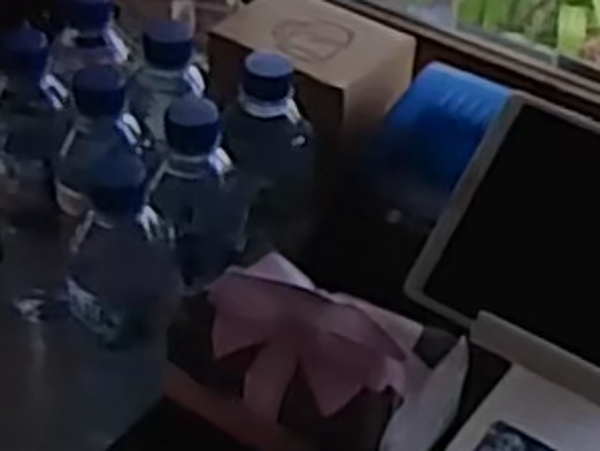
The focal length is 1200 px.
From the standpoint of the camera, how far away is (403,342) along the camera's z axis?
0.63 m

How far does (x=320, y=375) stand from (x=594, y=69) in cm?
48.2

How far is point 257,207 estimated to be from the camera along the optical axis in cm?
74.0

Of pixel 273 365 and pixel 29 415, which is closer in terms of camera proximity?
pixel 273 365

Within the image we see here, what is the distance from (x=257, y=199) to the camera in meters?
0.74

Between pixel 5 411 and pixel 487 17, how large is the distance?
2094mm

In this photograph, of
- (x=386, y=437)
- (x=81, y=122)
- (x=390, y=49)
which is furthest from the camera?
(x=390, y=49)

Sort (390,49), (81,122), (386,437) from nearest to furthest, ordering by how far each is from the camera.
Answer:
(386,437) < (81,122) < (390,49)

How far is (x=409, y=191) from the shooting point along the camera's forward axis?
0.73 m

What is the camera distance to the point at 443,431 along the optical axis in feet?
2.21

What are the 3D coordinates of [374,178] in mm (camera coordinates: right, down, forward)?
(46, -29, 745)

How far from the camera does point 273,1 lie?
2.791 feet

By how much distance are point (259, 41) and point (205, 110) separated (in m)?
0.13

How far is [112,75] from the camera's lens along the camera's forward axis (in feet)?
2.30

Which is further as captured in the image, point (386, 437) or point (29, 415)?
point (29, 415)

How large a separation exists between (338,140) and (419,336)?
0.557ft

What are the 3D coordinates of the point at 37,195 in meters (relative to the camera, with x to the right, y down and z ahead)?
(-0.169, -0.019, 0.768)

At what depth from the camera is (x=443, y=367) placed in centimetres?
64.5

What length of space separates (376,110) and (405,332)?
17.8 centimetres

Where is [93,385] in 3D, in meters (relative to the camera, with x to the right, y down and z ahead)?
(-0.140, 0.108, 0.817)

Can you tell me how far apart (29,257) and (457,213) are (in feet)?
1.18

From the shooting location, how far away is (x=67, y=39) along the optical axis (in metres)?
0.76

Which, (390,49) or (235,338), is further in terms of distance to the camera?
(390,49)
